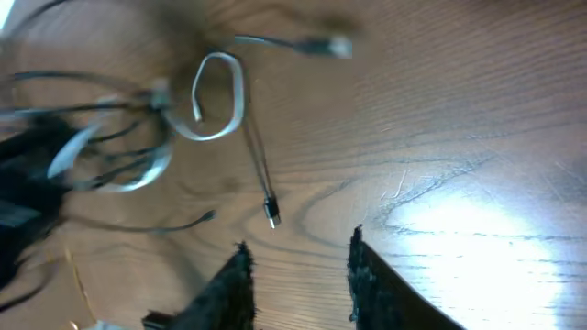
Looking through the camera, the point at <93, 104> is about 556 mm away.
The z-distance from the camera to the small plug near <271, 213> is 357 mm.
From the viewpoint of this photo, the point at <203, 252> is 456 mm away.
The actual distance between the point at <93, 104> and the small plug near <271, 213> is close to 436 mm.
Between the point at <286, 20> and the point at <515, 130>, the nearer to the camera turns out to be the point at <515, 130>.
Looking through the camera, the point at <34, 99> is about 722 mm away.
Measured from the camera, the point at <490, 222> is 228 mm away.
